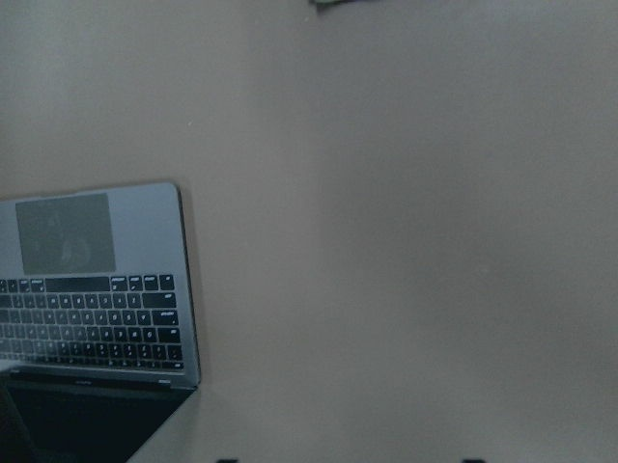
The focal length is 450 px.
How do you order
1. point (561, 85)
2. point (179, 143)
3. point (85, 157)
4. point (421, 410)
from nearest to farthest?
point (561, 85) → point (421, 410) → point (179, 143) → point (85, 157)

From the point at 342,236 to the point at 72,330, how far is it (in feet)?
0.978

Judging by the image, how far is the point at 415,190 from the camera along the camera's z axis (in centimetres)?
34.5

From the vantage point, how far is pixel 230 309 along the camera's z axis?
421mm

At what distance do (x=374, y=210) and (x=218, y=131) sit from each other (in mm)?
152

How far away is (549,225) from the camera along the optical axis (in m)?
0.320

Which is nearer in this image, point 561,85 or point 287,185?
point 561,85

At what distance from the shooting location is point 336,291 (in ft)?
1.256

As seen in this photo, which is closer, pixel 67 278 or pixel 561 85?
pixel 561 85

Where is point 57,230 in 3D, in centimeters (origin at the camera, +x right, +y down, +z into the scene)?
(-24.9, 0.0, 43.9)

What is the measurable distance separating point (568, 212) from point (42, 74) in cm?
48.2

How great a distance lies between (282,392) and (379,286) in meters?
0.141

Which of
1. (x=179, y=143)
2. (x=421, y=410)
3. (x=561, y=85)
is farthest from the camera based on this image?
(x=179, y=143)

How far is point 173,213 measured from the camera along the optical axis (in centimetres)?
39.5

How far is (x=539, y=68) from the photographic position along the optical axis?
0.307 meters

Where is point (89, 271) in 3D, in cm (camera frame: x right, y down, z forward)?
(-21.6, 4.1, 43.7)

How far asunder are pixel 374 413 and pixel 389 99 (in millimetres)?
265

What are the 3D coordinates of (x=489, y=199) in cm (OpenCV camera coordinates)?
(13.2, -2.3, 33.1)

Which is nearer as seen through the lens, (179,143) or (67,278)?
(179,143)

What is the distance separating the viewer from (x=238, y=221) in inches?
15.79

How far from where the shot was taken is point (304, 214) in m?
0.379

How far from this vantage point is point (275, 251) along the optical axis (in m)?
0.395

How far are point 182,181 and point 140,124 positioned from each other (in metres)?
0.065
